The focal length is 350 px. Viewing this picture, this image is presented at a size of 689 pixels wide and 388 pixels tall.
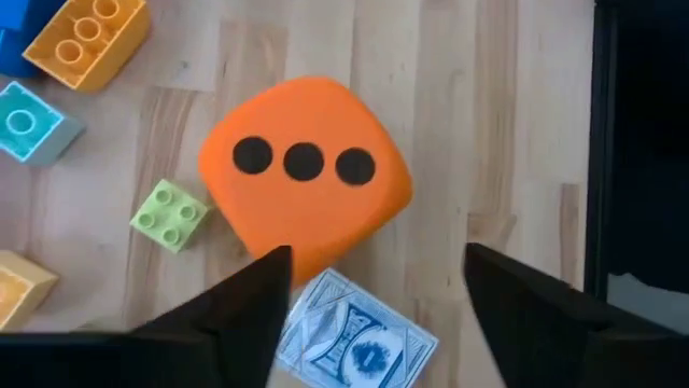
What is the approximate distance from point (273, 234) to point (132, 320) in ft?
0.46

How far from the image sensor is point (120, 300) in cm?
21.3

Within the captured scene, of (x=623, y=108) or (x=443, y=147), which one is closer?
(x=443, y=147)

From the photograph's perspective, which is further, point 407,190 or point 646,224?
point 646,224

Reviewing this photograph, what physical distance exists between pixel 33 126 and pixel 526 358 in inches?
9.75

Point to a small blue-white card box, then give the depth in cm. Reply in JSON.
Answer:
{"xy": [355, 336], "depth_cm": 22.2}

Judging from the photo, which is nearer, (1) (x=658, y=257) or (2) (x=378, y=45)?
(2) (x=378, y=45)

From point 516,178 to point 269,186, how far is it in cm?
19.5

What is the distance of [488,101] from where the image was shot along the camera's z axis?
0.26 meters

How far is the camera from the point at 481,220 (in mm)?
253

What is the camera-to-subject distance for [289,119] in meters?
0.15

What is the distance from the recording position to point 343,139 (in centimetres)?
14.8

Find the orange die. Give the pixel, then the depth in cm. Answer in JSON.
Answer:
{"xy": [305, 177], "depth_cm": 14.4}

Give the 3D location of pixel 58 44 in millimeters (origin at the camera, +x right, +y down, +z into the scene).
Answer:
(-160, -85, 192)

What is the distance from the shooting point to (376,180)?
0.15m

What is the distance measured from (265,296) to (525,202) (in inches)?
9.28

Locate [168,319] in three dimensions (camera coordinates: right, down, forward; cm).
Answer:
(-3.2, 2.2, 6.2)

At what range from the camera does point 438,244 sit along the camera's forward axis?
248mm

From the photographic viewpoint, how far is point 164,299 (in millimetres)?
217
